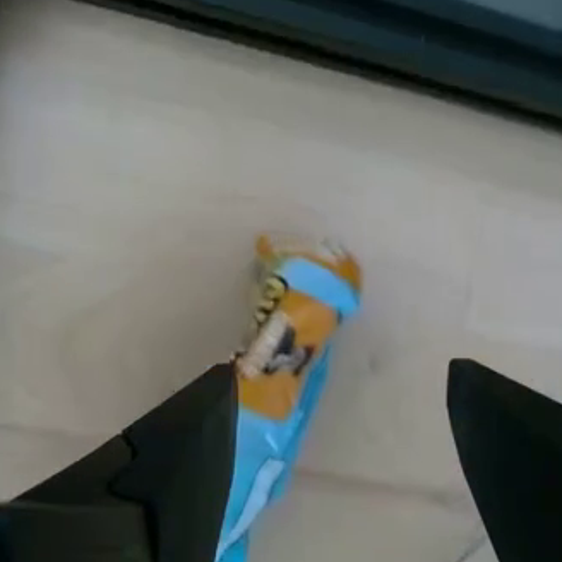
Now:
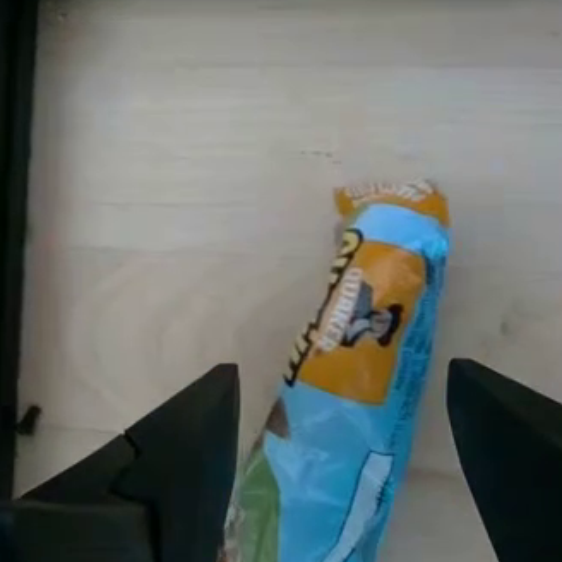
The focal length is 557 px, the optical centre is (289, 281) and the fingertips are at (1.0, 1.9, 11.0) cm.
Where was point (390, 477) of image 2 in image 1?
[280, 477]
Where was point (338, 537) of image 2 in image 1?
[235, 523]
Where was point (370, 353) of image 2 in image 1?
[284, 381]
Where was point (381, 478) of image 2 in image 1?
[272, 478]
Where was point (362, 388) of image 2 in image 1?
[273, 407]
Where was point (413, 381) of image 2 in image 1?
[309, 402]
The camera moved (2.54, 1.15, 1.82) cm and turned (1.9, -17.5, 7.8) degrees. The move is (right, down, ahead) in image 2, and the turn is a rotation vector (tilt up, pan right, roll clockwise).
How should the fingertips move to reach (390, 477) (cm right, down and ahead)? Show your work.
Same point in image 1: (280, 477)
Lens distortion: small
With the camera's turn undone = (280, 477) rotated by (-1.9, 17.5, -7.8) degrees = (486, 496)
Shift in x = 486 - 390 = 96 px
Pixels from centre = 486 - 289 = 197 px
Depth = (focal length * move right - pixels from centre * move ahead) / shift = (557 * 2.54 - 197 * 1.82) / 96 = (1414.78 - 358.54) / 96 = 1056.24 / 96 = 11.0 cm
Right of the camera = (x - centre x) * depth / focal length = (390 - 289) * 11.0 / 557 = 2.0 cm
Down from the camera = (y - centre y) * depth / focal length = (477 - 281) * 11.0 / 557 = 3.9 cm
From the fingertips = (right, down, depth) - fingertips = (2.0, 3.9, 11.0) - (1.0, 1.9, 11.0) = (1.0, 2.0, 0.0) cm
Between the fingers? no
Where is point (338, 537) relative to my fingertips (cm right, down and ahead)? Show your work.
Same point in image 1: (235, 523)
Lens distortion: small
With the camera's turn undone = (235, 523) rotated by (-1.9, 17.5, -7.8) degrees = (444, 546)
Shift in x = 444 - 338 = 106 px
Pixels from centre = 444 - 289 = 155 px
Depth = (focal length * move right - pixels from centre * move ahead) / shift = (557 * 2.54 - 155 * 1.82) / 106 = (1414.78 - 282.1) / 106 = 1132.68 / 106 = 10.7 cm
Right of the camera = (x - centre x) * depth / focal length = (338 - 289) * 10.7 / 557 = 0.9 cm
Down from the camera = (y - centre y) * depth / focal length = (537 - 281) * 10.7 / 557 = 4.9 cm
From the fingertips = (right, down, depth) - fingertips = (0.9, 4.9, 10.7) - (1.0, 1.9, 11.0) = (-0.1, 3.0, -0.3) cm
Between the fingers? no
